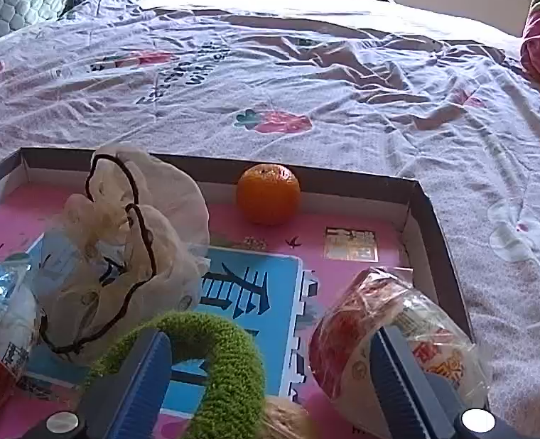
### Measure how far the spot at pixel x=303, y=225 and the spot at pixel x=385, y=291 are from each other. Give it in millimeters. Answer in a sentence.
The real-world distance between the spot at pixel x=303, y=225 and the spot at pixel x=385, y=291 is approximately 132 mm.

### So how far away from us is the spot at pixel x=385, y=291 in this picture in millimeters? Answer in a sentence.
The camera is separated from the spot at pixel x=385, y=291 by 148 mm.

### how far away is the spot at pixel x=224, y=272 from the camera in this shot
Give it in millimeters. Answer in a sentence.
In camera coordinates, the spot at pixel x=224, y=272 has a depth of 236 mm.

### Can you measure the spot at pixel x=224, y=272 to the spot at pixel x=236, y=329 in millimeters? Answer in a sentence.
Measured point to point, the spot at pixel x=224, y=272 and the spot at pixel x=236, y=329 are 95 mm apart.

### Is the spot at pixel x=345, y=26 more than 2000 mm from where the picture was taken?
no

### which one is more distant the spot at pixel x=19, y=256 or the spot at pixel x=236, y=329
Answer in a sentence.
Comparing how far the spot at pixel x=19, y=256 and the spot at pixel x=236, y=329 are from the camera, the farther is the spot at pixel x=19, y=256.

